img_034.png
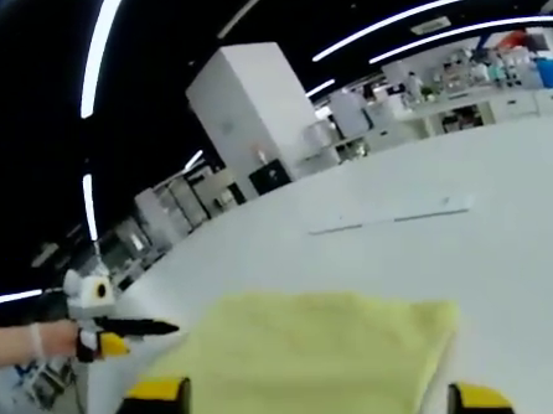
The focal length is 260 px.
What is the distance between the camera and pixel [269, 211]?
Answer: ~91.9 cm
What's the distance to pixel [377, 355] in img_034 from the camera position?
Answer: ~15.0 cm
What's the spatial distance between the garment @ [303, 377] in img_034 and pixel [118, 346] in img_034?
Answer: ~26.9 cm
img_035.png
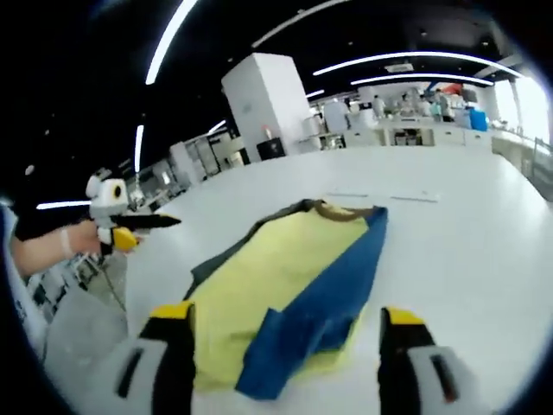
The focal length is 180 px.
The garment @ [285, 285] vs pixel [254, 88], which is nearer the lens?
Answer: the garment @ [285, 285]
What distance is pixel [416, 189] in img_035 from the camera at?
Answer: ~34.0 cm
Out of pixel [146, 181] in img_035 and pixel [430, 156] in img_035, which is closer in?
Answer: pixel [430, 156] in img_035
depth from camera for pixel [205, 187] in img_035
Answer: ~123.2 cm
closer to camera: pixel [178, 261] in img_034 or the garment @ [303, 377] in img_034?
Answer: the garment @ [303, 377] in img_034
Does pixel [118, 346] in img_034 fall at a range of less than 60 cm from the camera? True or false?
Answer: true
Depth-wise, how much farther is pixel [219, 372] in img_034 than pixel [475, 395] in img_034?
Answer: ~16.5 cm
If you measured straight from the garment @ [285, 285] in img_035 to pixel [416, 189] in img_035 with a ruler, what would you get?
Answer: ~36.5 cm
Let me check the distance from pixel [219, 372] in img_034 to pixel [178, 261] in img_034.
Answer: ~96.6 cm
